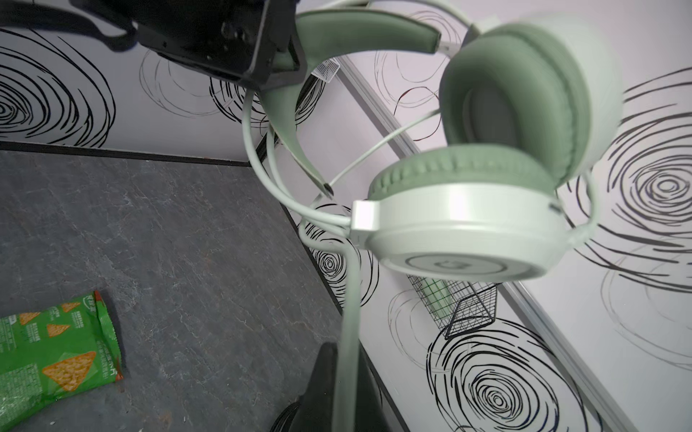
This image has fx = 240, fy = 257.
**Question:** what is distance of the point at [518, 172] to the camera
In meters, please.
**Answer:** 0.106 m.

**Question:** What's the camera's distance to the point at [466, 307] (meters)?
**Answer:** 0.561 m.

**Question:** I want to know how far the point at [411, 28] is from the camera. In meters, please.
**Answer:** 0.175 m.

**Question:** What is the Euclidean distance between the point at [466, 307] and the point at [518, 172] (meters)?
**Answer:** 0.550 m.

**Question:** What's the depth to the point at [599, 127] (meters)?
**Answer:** 0.122 m.

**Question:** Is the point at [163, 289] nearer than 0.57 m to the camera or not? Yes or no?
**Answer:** Yes.

